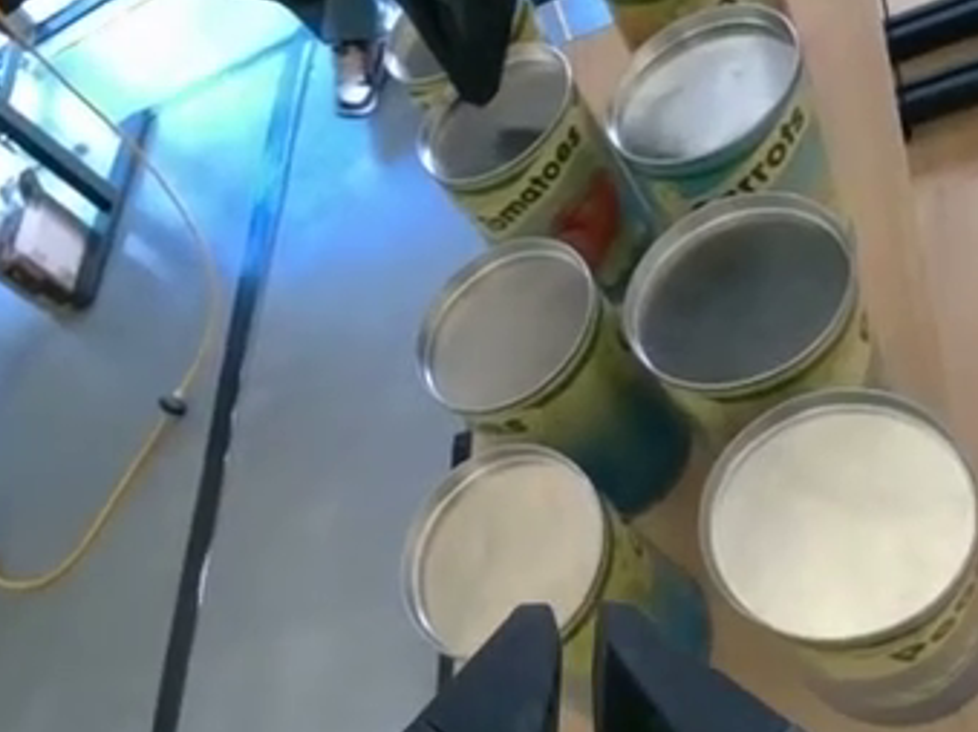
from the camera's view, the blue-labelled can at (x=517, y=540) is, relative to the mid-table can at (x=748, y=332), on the left.
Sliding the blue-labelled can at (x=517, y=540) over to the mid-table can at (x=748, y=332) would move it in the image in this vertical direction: up.
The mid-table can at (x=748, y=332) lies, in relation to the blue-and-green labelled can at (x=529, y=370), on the right side of it in the image.
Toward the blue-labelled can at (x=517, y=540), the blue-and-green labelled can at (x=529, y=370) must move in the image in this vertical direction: down.
